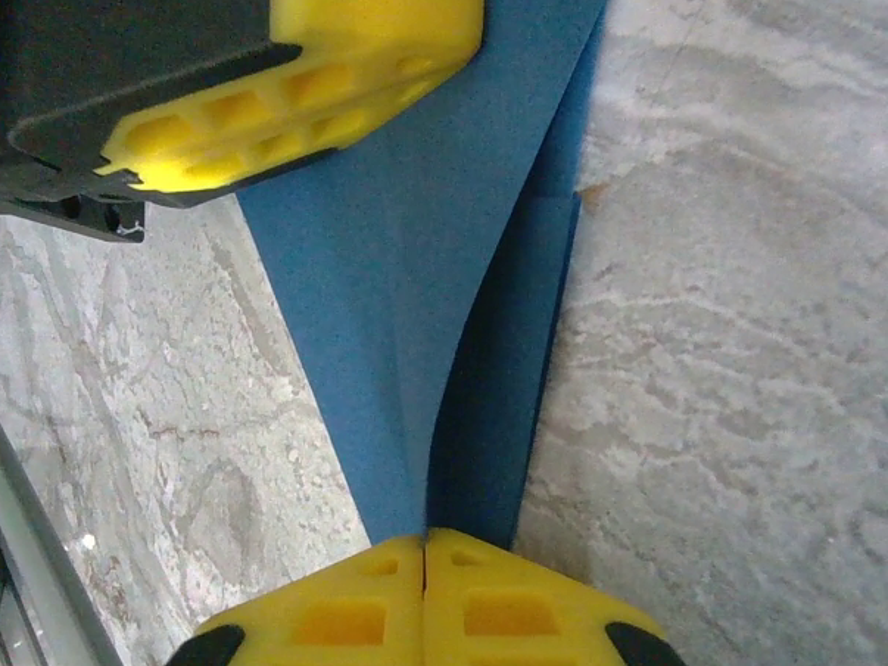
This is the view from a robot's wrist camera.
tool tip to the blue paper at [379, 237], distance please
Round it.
6 cm
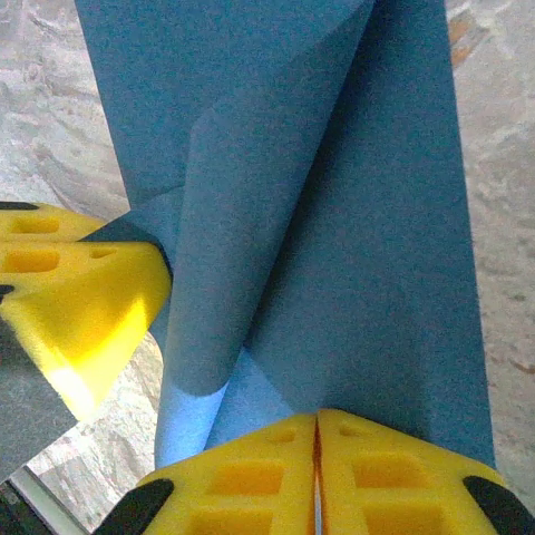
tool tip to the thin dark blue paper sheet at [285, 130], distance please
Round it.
6 cm
